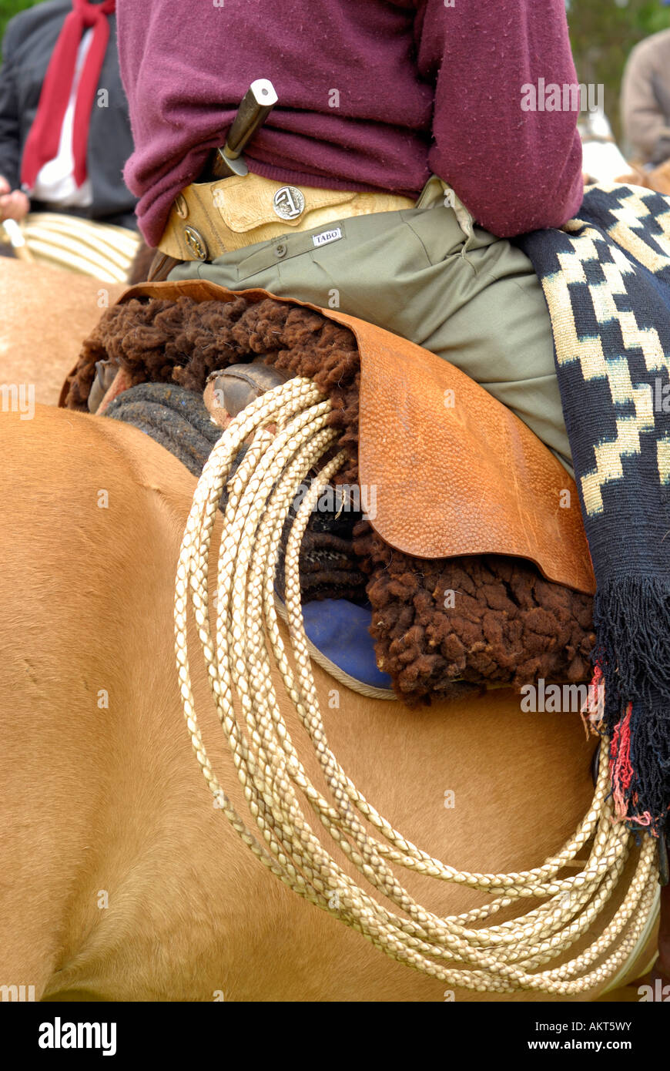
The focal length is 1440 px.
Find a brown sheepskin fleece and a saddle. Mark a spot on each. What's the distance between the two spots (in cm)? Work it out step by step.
Brown sheepskin fleece: at (403, 588), depth ≈ 147.9 cm
Saddle: at (442, 455), depth ≈ 151.1 cm
Offset across the image ≈ 14.4 cm
Depth offset = 151.1 - 147.9 = 3.2 cm
Total distance = √(offset across the image² + depth offset²) = √(14.4² + 3.2²) = 14.8 cm
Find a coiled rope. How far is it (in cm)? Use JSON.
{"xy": [346, 805], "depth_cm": 144.4}
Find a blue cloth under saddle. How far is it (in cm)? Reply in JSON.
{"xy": [345, 639], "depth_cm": 153.3}
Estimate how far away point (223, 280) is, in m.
1.681
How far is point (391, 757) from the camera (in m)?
1.531
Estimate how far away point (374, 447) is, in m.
1.478
